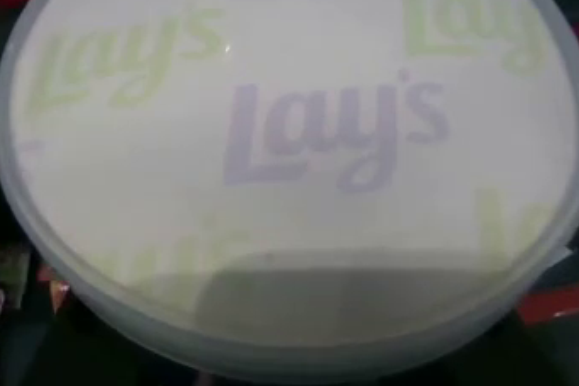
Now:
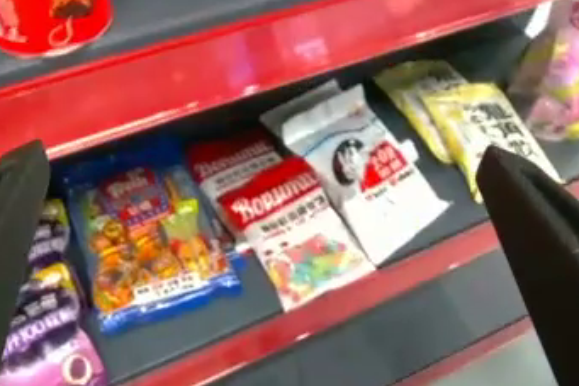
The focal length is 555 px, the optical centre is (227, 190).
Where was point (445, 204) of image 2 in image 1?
[568, 252]
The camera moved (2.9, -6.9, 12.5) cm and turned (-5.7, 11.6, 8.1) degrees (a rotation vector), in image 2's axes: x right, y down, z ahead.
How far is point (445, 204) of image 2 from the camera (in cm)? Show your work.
Same point in image 1: (568, 252)
Lens distortion: small
With the camera's turn undone = (568, 252) rotated by (5.7, -11.6, -8.1) degrees = (429, 157)
Parallax in y = 157 − 204 = -47 px
Pixels from centre = 157 − 190 = -33 px
Depth = (focal length × move down − pixels from centre × move ahead) ÷ parallax = (555 × (-6.9) − (-33) × 12.5) ÷ (-47) = (-3829.5 − (-412.5)) ÷ (-47) = -3417 ÷ (-47) = 72.7 cm
